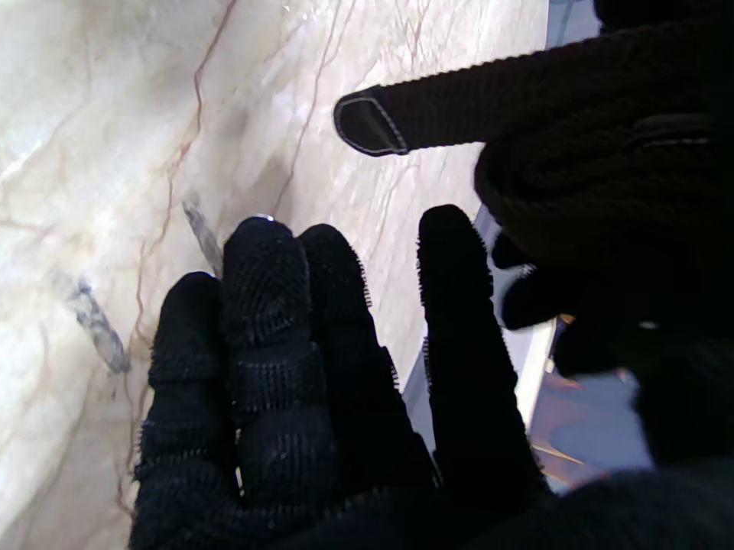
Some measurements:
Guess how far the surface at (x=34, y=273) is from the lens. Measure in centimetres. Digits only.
12.9
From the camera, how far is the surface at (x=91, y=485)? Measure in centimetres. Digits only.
16.1
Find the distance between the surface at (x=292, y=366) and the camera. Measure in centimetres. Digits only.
8.5
